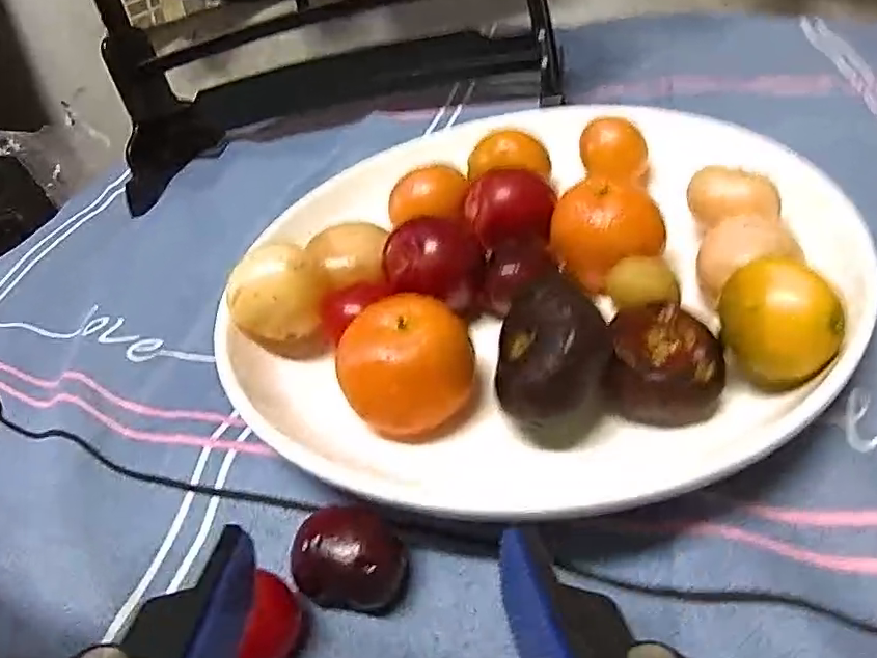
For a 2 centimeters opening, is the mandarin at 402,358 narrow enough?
no
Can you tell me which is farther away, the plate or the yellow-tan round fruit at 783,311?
the plate
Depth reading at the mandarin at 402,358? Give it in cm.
18.9 centimeters
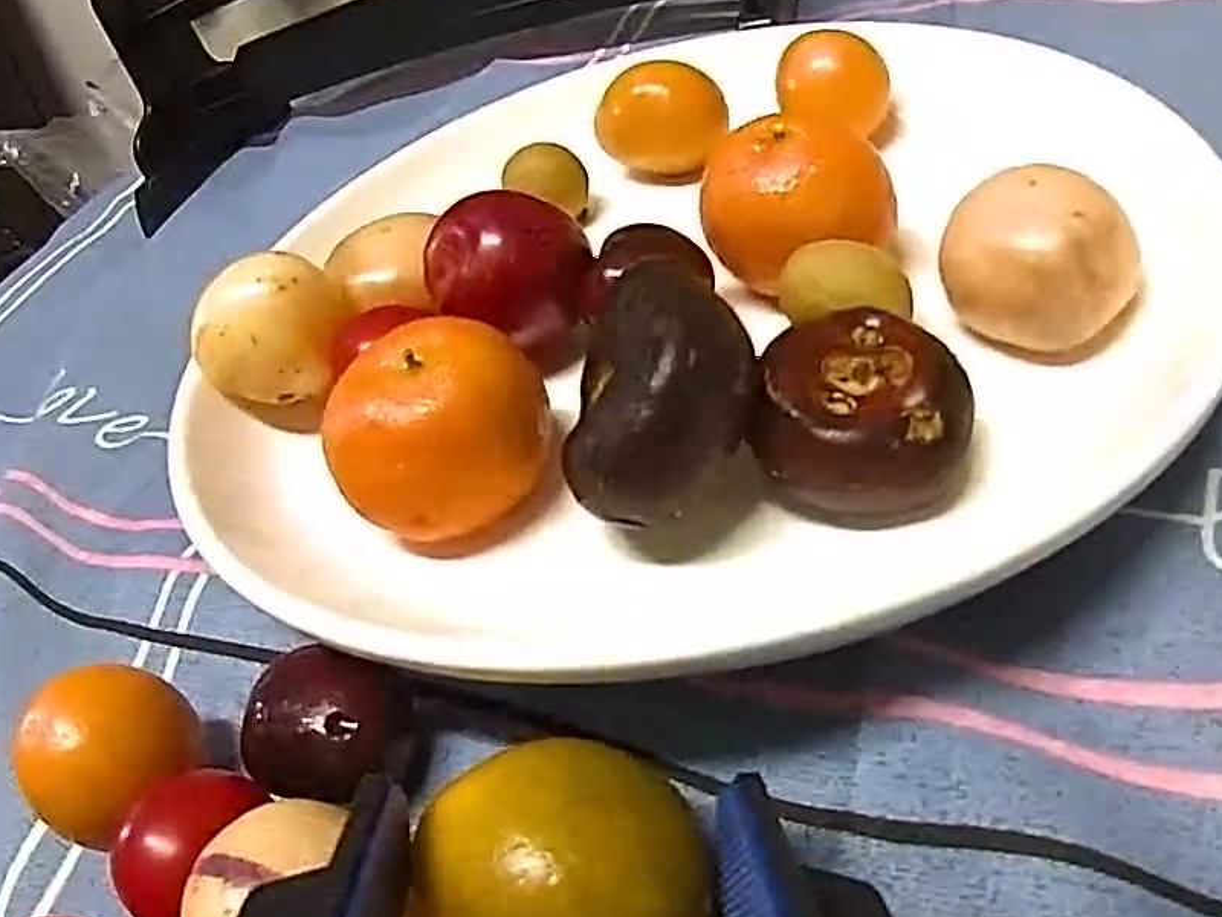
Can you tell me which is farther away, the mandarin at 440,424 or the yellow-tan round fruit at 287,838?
the mandarin
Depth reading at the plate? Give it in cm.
17.1 centimeters
